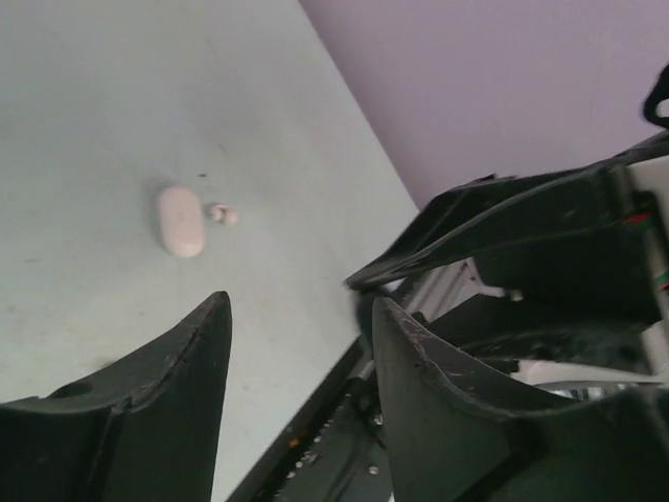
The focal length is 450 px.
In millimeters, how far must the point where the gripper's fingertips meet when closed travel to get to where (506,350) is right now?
114

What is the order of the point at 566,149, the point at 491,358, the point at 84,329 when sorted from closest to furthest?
1. the point at 491,358
2. the point at 84,329
3. the point at 566,149

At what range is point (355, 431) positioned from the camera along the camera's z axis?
1.611 feet

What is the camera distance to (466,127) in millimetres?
715

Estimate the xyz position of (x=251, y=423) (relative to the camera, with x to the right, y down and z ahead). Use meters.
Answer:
(-0.076, 0.157, 0.405)

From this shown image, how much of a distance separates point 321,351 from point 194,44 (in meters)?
0.379

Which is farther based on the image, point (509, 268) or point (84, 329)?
point (84, 329)

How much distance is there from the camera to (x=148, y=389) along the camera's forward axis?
7.5cm

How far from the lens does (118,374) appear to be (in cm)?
8.2

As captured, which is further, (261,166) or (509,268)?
(261,166)

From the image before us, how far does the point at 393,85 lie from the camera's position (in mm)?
738

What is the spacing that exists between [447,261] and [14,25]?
15.92 inches

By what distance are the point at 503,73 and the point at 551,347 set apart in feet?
1.854

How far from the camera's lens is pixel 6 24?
1.164 ft

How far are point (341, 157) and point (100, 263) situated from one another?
38.8 centimetres

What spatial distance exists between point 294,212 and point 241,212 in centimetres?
7.9

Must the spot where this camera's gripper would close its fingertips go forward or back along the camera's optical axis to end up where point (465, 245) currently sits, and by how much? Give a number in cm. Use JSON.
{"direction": "forward", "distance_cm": 5.6}

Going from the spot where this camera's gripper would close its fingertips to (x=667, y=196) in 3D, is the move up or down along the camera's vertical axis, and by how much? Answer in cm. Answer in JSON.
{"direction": "up", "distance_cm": 3.9}

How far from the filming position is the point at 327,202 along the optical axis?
59.2 centimetres

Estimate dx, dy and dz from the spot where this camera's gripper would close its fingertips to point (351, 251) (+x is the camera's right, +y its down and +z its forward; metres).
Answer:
(0.033, -0.017, 0.448)

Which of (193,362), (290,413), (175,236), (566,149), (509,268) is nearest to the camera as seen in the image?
(193,362)

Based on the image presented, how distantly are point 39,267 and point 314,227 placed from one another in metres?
0.311

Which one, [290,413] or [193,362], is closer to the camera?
[193,362]

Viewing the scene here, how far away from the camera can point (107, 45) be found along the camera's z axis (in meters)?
0.420

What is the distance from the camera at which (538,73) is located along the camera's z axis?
0.639 meters

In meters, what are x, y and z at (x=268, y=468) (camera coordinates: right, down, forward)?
(-0.062, 0.200, 0.409)

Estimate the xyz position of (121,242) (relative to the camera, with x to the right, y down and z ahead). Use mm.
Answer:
(-180, -8, 369)
